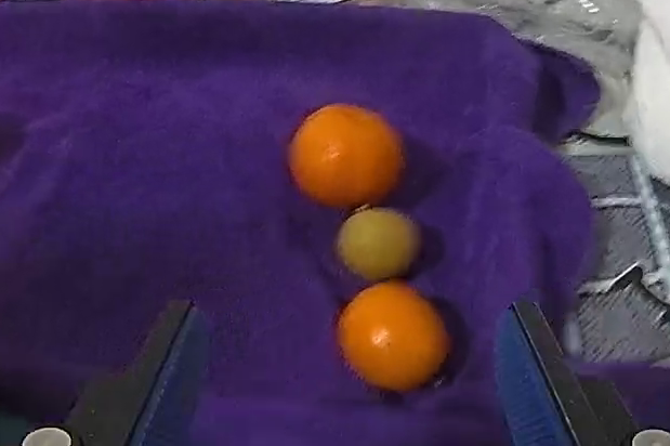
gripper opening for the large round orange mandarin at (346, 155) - 4.3 centimetres
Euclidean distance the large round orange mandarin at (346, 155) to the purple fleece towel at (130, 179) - 10.2 centimetres
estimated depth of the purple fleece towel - 28.2 centimetres
